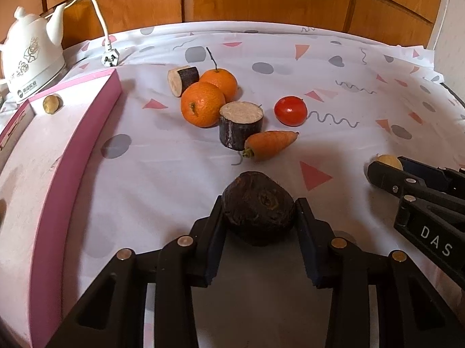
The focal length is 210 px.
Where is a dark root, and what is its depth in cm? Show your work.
Pixel: (258, 205)
Edges: (228, 185), (285, 232)
Apparent span = sqrt((285 - 228)^2 + (232 - 185)^2) = 74 px
True span: about 3.8 cm
Distance = focal length * true span / apparent span = 210 * 3.8 / 74 = 10.8 cm
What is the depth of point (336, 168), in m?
0.161
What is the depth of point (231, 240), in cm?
10.9
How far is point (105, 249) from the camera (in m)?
0.088
